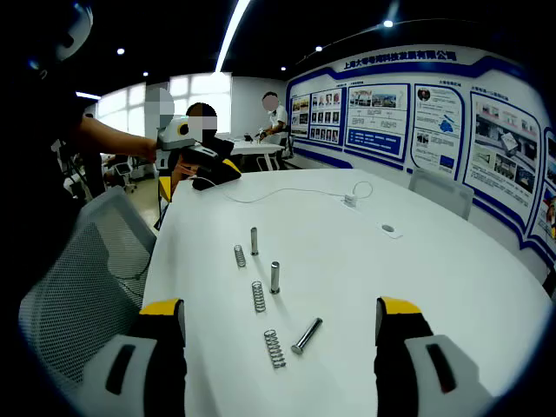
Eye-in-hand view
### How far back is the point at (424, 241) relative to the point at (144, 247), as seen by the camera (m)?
It's 0.054 metres deeper.

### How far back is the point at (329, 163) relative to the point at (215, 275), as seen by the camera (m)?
It's 3.023 metres deeper.

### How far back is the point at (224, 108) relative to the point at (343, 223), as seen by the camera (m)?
It's 3.387 metres deeper.

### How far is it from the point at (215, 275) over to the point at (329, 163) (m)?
My estimate is 3.370 metres.

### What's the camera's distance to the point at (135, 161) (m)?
3.170 metres.

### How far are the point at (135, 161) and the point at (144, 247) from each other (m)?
Straight line: 4.397 metres.

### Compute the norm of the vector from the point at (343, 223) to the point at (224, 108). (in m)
The distance is about 4.606 metres.

